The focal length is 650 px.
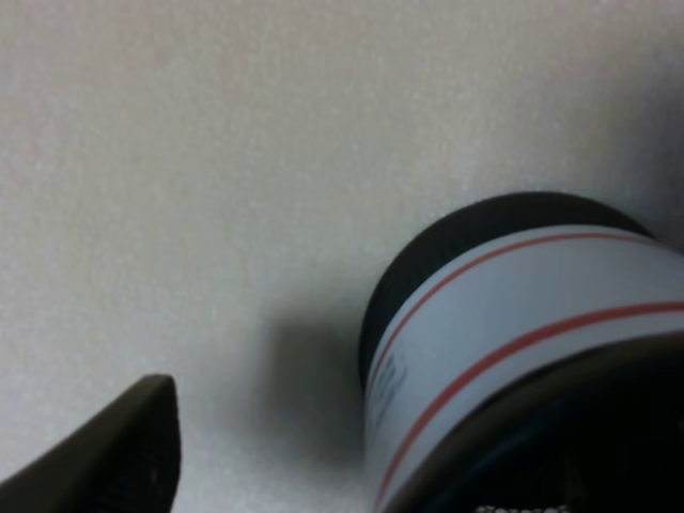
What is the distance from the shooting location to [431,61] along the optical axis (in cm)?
15.0

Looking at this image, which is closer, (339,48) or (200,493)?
(339,48)

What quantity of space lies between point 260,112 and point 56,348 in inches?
3.29

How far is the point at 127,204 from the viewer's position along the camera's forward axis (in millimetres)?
162

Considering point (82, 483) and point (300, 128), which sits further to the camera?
point (300, 128)

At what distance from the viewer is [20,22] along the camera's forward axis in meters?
0.15

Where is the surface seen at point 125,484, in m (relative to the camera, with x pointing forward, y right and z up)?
(0.088, -0.029, -0.031)

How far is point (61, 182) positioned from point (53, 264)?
2.2cm

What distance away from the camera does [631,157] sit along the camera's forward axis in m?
0.15

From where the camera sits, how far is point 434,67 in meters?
0.15

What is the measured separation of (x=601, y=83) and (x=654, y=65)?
1.2 cm

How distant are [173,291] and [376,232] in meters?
0.05

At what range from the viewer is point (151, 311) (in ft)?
0.56

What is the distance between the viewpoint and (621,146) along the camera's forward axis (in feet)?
0.50

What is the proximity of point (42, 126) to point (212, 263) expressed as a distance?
52 mm

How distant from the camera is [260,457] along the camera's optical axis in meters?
0.18

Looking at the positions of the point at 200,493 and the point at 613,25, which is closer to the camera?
the point at 613,25

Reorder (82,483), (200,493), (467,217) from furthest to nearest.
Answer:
1. (200,493)
2. (467,217)
3. (82,483)

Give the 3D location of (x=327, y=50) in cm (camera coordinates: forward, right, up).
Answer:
(15.1, -0.3, 4.7)

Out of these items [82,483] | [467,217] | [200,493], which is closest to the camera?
[82,483]

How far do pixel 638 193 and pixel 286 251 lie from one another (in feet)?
0.28

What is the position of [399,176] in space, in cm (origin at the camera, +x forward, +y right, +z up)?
(15.8, 1.4, 1.8)

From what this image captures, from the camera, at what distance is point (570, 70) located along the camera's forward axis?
15.0cm
